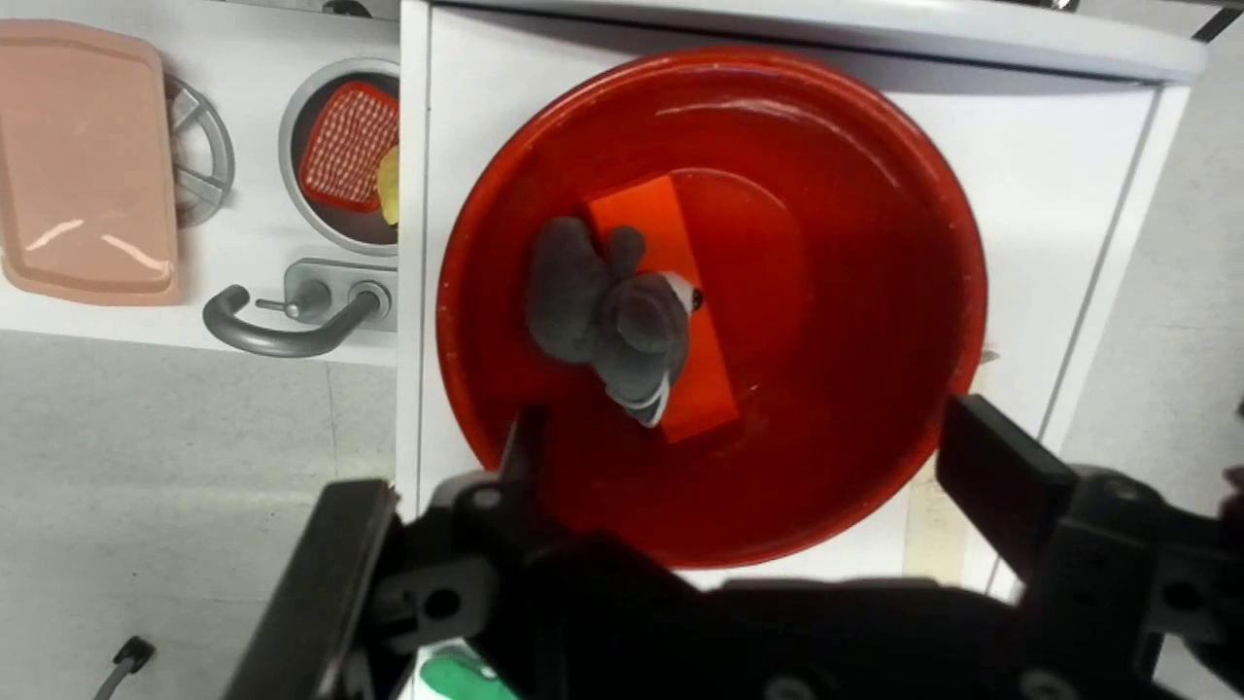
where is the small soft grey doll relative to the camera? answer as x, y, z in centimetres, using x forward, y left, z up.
[21.2, 0.4, 1.1]
